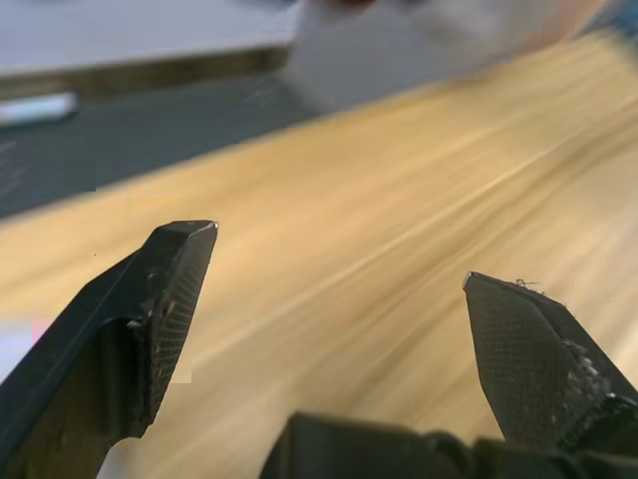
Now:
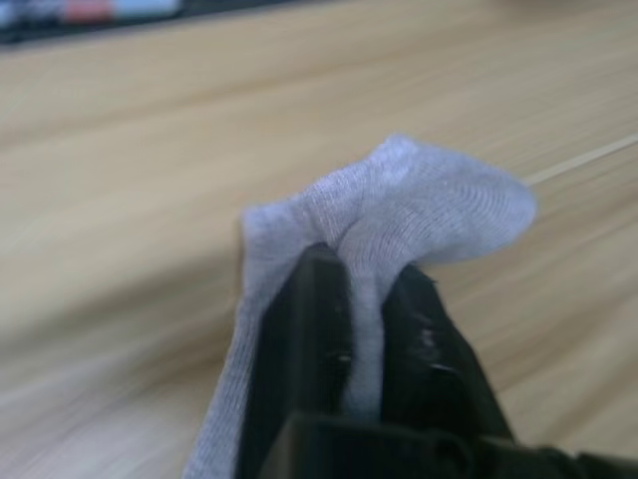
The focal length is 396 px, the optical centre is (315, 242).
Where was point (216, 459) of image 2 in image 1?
out of view
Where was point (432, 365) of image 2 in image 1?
on the gripper
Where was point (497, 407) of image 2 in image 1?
on the gripper
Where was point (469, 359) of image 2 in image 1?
on the gripper
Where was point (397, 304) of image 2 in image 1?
on the gripper
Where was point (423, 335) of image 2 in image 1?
on the gripper
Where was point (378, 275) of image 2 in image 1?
out of view
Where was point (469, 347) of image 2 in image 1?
on the gripper
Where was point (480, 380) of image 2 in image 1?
on the gripper
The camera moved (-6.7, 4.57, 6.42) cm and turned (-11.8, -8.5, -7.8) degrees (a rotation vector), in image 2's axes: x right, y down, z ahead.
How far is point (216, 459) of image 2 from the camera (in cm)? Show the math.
In image 1: out of view, so can't triangulate
Depth ≈ 7.3 cm
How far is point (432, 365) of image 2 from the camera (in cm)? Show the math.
In image 1: it moves with the camera, so can't triangulate
Depth ≈ 6.1 cm
